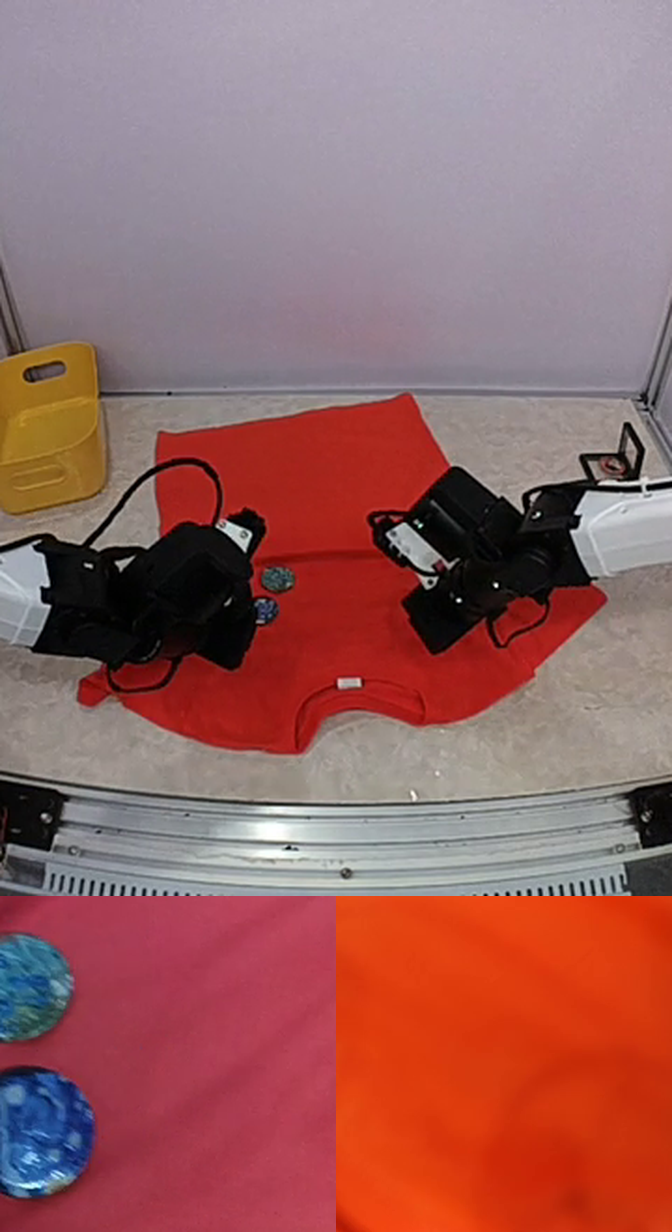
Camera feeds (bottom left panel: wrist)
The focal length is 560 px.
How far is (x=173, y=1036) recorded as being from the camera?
19.6 centimetres

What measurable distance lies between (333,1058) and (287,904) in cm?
6.5

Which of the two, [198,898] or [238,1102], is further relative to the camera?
[198,898]

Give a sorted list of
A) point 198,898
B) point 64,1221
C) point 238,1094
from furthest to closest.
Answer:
point 198,898
point 238,1094
point 64,1221

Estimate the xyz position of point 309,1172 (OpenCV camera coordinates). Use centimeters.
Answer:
(5.0, 3.7, 18.9)

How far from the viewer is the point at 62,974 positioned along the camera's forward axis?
0.645ft

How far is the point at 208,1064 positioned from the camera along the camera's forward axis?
19.5 cm

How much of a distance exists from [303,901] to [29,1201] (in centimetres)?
15.7

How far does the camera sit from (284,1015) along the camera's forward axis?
204 mm

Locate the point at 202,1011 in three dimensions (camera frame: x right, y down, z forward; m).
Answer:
(0.012, -0.019, 0.201)

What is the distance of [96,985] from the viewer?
198mm

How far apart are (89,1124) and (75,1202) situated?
0.026 metres

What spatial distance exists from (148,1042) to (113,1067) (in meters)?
0.015

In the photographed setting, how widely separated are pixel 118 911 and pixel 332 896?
0.299 feet

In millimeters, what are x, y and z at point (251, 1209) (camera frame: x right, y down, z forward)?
(29, 48, 182)

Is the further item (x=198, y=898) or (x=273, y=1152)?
(x=198, y=898)

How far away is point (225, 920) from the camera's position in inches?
8.40

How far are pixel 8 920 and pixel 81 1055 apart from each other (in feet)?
0.200

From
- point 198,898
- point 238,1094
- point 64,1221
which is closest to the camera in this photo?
point 64,1221

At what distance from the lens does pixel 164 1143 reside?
7.28 inches

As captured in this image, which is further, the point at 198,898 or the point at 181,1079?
the point at 198,898

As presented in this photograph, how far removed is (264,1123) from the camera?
0.192 m

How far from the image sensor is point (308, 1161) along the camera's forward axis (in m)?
0.190
